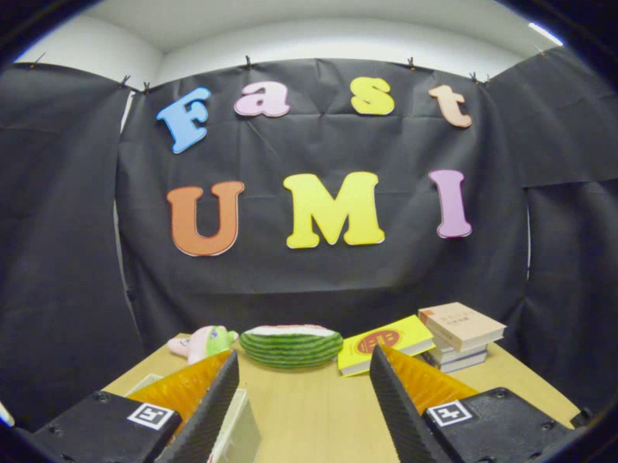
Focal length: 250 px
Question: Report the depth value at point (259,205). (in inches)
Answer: 34.5 inches

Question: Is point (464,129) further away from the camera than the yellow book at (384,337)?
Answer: yes

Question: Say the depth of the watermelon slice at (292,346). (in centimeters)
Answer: 58.2 centimeters

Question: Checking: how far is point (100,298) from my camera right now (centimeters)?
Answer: 74.0 centimeters

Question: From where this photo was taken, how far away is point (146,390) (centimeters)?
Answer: 6.8 centimeters

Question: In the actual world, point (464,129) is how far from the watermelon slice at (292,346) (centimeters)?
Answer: 106.0 centimeters

